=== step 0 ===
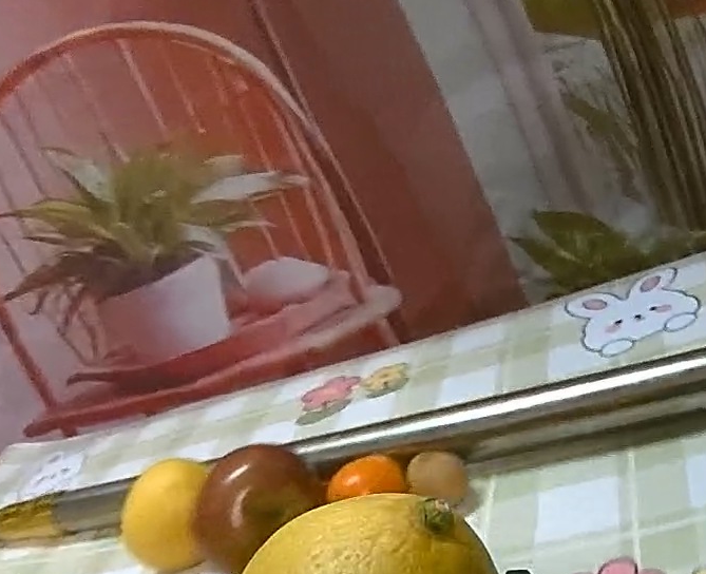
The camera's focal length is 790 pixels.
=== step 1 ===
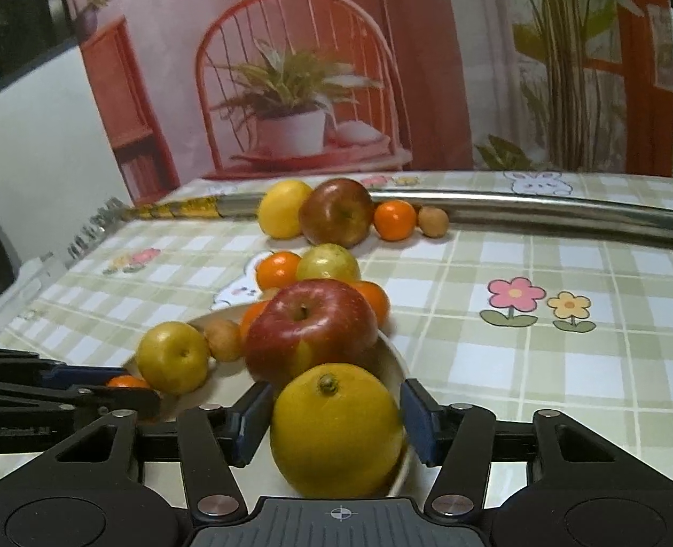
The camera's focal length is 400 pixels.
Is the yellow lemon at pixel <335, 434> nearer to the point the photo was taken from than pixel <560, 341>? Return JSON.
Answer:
{"value": true}
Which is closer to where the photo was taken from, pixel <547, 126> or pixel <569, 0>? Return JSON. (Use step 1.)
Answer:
{"value": "pixel <569, 0>"}
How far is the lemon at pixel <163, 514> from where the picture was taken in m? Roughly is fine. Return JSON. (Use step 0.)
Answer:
{"value_m": 0.37}
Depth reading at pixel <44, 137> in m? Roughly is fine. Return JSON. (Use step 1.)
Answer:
{"value_m": 1.12}
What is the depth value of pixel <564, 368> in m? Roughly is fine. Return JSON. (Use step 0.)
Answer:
{"value_m": 0.41}
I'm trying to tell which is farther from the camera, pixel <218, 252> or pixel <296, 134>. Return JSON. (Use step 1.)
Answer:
{"value": "pixel <296, 134>"}
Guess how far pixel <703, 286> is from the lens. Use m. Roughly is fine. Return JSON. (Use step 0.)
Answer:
{"value_m": 0.43}
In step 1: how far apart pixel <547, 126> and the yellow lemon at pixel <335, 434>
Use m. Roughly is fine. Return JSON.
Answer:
{"value_m": 0.65}
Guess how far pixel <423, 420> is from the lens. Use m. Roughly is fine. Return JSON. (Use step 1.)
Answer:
{"value_m": 0.10}
